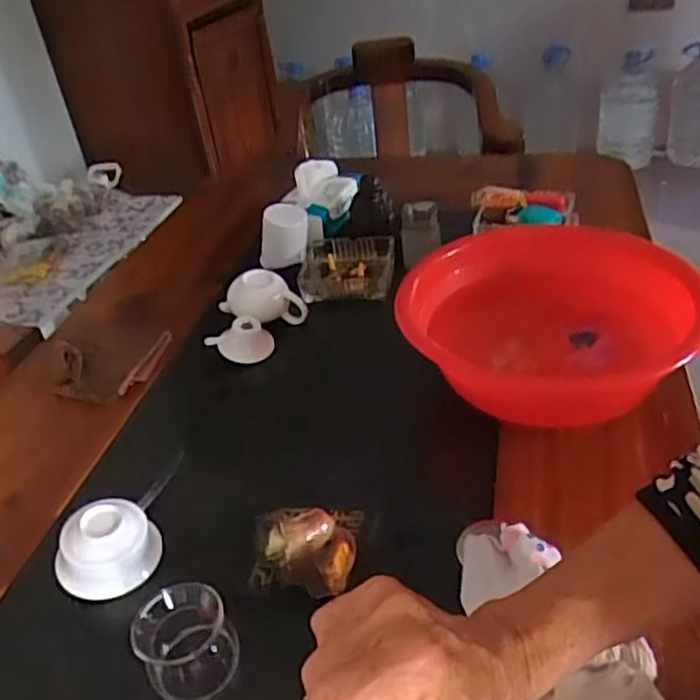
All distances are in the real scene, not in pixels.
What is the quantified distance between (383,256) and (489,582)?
0.561 meters

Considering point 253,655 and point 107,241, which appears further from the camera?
point 107,241

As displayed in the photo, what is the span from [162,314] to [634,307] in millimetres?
584

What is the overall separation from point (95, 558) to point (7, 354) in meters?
0.554

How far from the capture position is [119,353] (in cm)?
85.8

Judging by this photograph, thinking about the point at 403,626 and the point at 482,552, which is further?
the point at 482,552

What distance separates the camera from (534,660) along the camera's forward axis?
32.5 cm

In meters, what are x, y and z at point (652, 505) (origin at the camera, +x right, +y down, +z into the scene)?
(0.160, 0.082, 0.368)

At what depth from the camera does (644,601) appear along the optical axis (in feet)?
1.124

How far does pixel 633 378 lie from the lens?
1.911 ft

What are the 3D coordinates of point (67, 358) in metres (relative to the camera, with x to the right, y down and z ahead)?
(-0.325, 0.009, 0.813)

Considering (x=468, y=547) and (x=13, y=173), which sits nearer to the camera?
(x=468, y=547)

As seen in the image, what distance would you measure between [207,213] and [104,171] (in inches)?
36.91

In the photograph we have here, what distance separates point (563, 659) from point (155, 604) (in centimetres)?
30.1

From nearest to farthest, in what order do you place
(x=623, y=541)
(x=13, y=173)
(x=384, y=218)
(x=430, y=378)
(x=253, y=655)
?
1. (x=623, y=541)
2. (x=253, y=655)
3. (x=430, y=378)
4. (x=384, y=218)
5. (x=13, y=173)

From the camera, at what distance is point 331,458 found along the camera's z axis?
0.725 m

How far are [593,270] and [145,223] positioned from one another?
1.085 m

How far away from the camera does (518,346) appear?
0.729 metres

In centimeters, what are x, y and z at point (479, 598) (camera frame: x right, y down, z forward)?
(9.5, 18.3, 51.8)

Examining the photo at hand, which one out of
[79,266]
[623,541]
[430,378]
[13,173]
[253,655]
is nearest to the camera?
[623,541]

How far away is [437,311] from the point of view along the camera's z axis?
30.30 inches

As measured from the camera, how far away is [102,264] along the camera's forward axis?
1.413 metres

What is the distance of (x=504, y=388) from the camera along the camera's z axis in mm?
610
